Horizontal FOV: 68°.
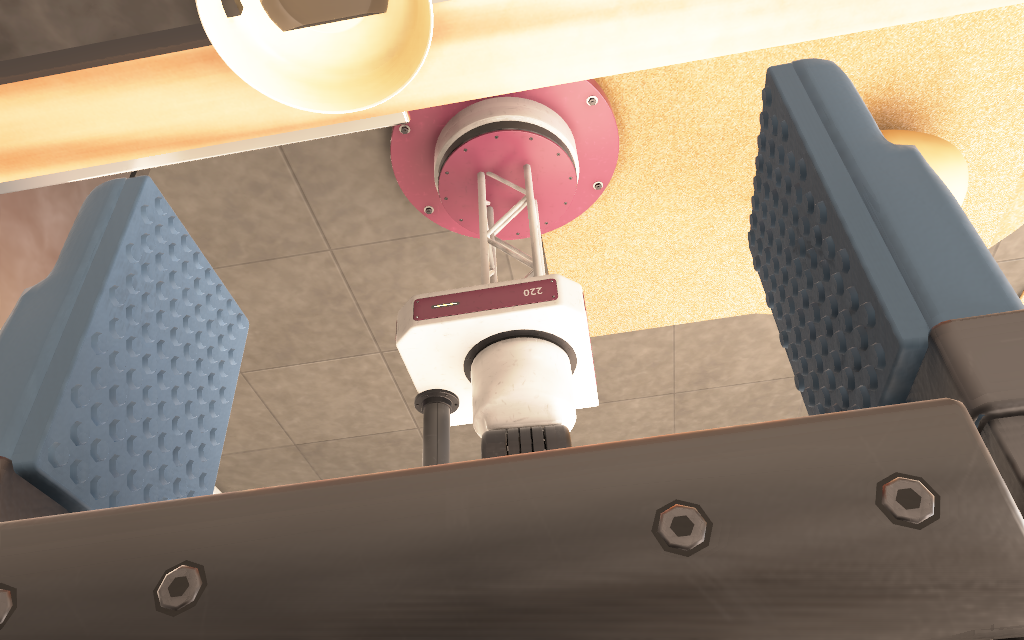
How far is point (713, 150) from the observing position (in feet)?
6.364

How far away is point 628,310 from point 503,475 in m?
2.364

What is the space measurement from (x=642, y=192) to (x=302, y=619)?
2.037 meters

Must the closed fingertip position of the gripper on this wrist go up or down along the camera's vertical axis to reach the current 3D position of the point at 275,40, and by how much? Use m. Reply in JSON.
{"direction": "up", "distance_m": 0.232}

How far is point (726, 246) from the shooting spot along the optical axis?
7.242ft

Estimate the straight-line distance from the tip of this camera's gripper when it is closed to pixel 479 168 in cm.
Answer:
165.7

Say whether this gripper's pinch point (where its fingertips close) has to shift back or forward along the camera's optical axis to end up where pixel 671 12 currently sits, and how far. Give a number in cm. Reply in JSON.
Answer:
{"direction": "forward", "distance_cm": 57.0}

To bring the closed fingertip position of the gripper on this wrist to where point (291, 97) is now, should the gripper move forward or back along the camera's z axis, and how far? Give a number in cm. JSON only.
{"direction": "forward", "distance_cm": 56.1}

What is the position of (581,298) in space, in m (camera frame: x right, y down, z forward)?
(0.124, -0.038, 1.367)

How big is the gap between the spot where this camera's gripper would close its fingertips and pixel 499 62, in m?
0.641

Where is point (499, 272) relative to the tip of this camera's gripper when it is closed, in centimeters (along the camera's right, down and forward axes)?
(-3.0, -12.2, 212.1)

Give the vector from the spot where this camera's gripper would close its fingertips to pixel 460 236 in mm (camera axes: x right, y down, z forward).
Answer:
(-137, -215, 2002)

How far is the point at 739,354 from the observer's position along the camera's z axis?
2625mm

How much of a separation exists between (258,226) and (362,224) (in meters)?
0.278

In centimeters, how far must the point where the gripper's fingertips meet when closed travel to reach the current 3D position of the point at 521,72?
64.8

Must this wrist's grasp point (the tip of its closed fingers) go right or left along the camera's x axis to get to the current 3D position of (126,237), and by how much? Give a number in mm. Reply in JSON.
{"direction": "left", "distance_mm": 49}

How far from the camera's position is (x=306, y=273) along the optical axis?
2211mm

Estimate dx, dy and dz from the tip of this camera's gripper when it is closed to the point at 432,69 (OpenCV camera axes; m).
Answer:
(-0.069, -0.221, 0.601)

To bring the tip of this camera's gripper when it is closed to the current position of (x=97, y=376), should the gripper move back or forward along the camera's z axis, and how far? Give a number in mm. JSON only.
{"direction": "back", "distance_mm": 31}

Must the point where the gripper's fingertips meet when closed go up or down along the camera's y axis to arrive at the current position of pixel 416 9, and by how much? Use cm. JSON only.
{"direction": "up", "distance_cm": 24.9}
